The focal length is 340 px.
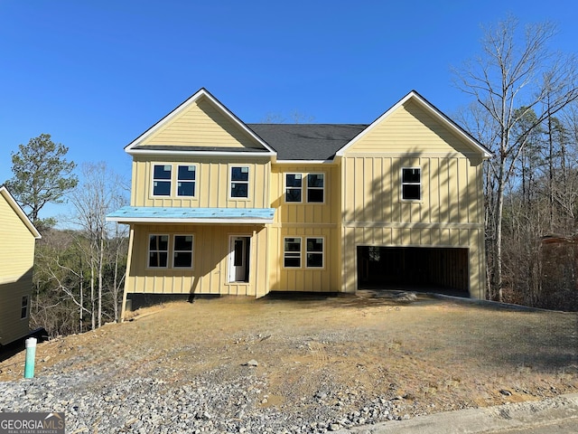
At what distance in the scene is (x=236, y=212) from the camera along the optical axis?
1316cm

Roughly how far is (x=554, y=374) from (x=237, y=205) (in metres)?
11.1

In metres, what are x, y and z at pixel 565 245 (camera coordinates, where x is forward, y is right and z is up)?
(13.42, 10.78, -1.11)

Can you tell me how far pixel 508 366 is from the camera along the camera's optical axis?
575 centimetres

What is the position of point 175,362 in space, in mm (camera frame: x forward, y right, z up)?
(6895, -2267, -2899)

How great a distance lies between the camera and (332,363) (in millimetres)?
6195

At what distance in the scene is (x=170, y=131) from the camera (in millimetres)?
14398

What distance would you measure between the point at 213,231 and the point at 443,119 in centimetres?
1031

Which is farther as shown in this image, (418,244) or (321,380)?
(418,244)

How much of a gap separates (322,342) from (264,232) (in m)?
6.99

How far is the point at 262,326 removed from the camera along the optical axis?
9.38 meters

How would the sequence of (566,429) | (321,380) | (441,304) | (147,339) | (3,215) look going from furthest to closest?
(3,215) > (441,304) > (147,339) > (321,380) > (566,429)

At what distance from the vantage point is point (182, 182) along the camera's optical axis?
14094 millimetres

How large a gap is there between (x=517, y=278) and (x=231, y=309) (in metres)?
13.4

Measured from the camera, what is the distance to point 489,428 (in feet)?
12.8

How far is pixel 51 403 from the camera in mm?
5109

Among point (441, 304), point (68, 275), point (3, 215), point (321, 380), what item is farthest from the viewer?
point (68, 275)

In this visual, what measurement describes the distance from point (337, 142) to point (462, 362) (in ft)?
39.3

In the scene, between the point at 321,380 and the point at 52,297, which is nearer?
the point at 321,380

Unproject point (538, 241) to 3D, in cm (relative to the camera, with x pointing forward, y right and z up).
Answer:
(1478, 1071, -106)

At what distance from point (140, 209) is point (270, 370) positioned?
960 centimetres

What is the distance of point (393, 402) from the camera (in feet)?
14.7

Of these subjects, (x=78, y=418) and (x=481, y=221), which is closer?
(x=78, y=418)
